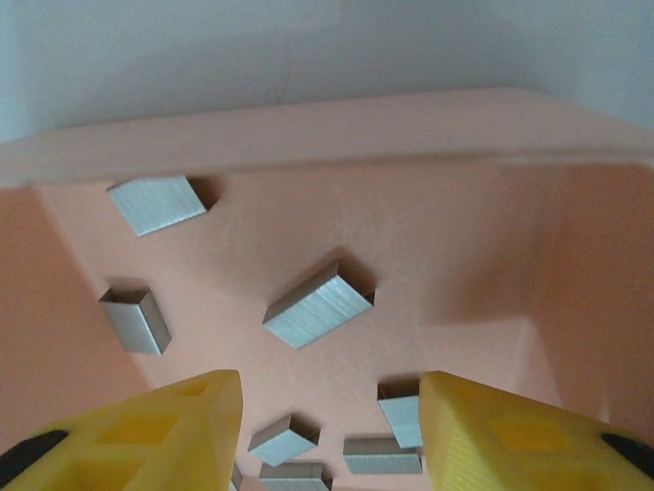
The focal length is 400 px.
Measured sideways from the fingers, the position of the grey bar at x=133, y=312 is 5.3 cm left.
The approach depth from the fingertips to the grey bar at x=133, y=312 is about 1.9 cm.
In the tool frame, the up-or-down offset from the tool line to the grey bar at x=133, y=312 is 0.7 cm up.
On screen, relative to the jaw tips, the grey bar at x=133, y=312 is higher.
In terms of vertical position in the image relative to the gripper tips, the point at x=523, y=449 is further down.
